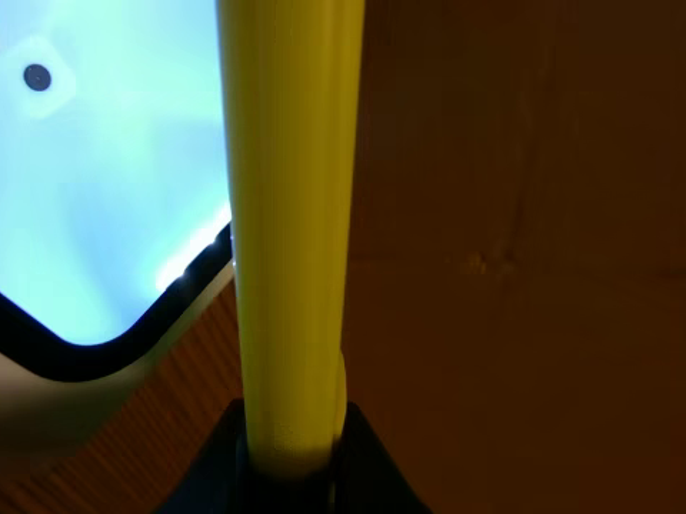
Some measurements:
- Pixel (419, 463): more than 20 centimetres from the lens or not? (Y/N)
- Y.
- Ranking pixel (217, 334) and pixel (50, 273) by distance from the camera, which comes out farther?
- Pixel (217, 334) lies farther out.
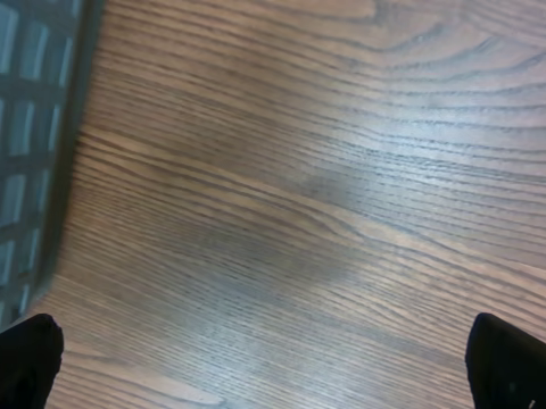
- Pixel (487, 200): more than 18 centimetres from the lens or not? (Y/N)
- Y.
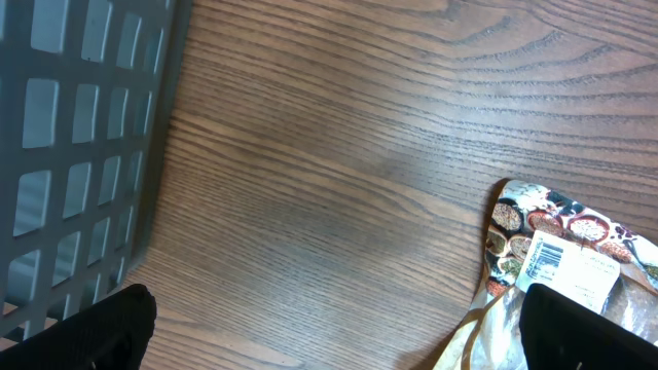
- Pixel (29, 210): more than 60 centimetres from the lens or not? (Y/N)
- N.
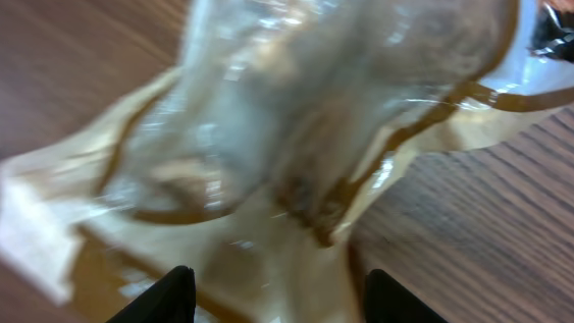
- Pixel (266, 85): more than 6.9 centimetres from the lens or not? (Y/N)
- Y.
